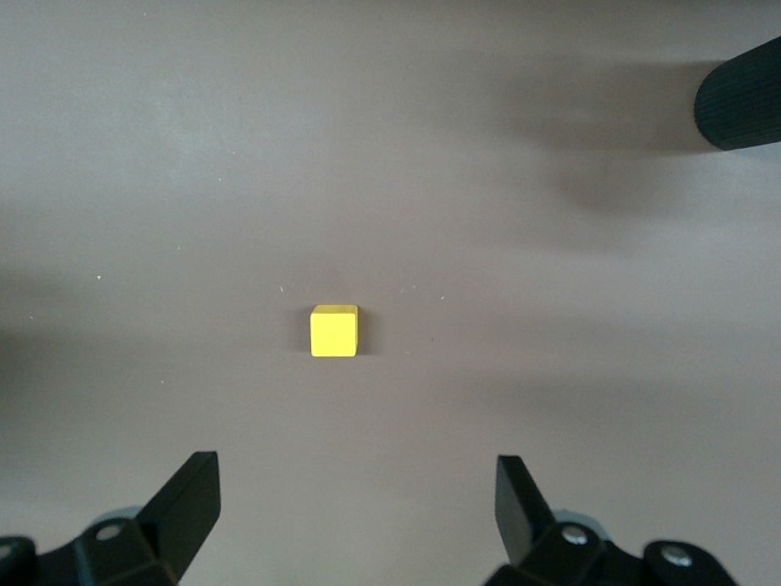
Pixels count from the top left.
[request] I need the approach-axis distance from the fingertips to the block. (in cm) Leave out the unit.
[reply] 35.7
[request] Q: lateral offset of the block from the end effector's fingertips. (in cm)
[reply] 5.2 left
